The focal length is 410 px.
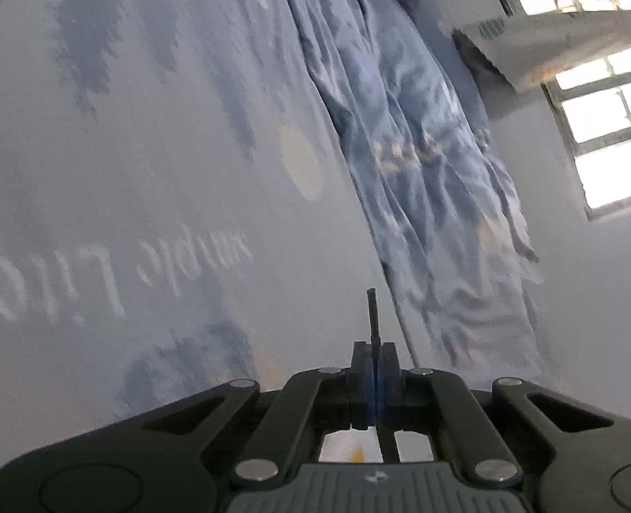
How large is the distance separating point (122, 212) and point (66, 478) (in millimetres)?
145

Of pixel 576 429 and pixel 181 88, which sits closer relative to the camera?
pixel 576 429

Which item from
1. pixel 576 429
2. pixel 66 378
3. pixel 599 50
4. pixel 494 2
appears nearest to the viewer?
pixel 576 429

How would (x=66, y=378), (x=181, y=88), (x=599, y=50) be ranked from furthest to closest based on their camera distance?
(x=599, y=50), (x=181, y=88), (x=66, y=378)

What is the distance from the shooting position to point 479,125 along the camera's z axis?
1.107 metres

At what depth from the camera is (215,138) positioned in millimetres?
271

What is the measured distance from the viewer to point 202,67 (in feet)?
0.905

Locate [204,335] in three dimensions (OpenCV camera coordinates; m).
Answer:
(-0.059, 0.041, 0.206)

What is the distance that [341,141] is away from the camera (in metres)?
0.539

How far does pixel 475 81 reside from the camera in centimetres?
117.4

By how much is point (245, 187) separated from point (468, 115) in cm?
101.7

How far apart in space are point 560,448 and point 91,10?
274 millimetres

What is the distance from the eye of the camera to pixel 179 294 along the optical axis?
0.652 feet

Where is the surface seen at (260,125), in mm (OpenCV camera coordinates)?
(-51, -114, 342)

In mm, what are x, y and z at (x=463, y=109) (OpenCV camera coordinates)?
(427, -438, 1090)

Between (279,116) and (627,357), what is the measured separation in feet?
4.743

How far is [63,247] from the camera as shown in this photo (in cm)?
14.3

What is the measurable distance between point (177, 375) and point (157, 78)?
0.574ft

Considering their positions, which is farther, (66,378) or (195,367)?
(195,367)

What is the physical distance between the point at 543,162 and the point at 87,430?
138.0 cm

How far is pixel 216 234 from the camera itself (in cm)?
24.2

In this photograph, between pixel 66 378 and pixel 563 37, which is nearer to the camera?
pixel 66 378

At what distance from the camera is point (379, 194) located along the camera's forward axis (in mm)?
596
